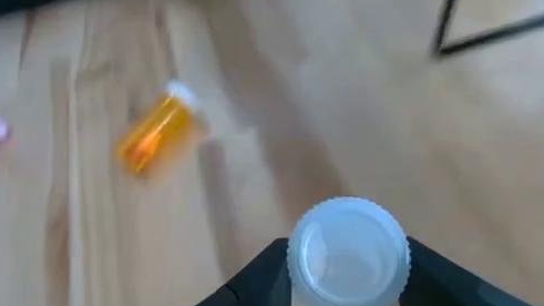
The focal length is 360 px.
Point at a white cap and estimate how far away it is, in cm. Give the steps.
Pixel: (348, 261)
Edges: (298, 297), (398, 223)
Apparent size = √((398 - 298)² + (297 - 223)²) = 124 px
Physical size ≈ 3.1 cm
Depth = focal length · physical size / apparent size = 360 · 3.1 / 124 = 9.0 cm
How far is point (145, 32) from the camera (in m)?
0.311
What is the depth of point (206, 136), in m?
0.252
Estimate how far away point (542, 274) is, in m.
0.192
